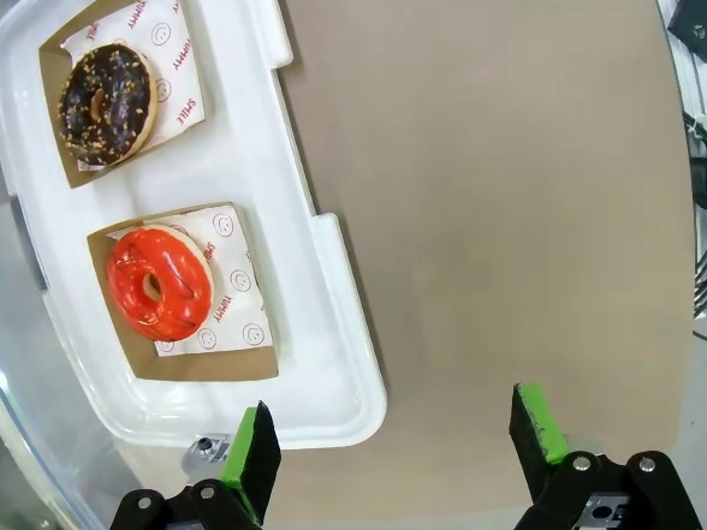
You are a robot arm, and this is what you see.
The distance between the lens and the spot at pixel <118, 186> is 31.6 centimetres.
Seen from the camera, the spot at pixel <296, 221> lies at a depth of 29.8 centimetres.
The real-world distance between the spot at pixel <141, 284> and the spot at pixel <119, 289> is approximately 1.9 centimetres.
Measured point to point, the spot at pixel <296, 221> and the spot at pixel <580, 252> are 20.0 centimetres apart.
Straight-line distance, the spot at pixel <382, 284> to the spot at pixel <118, 186>: 22.6 centimetres.
Relative to the camera, the spot at pixel <141, 284> sits at a depth of 30.5 centimetres.
The spot at pixel <580, 252> appears at a camera distance of 27.6 centimetres.
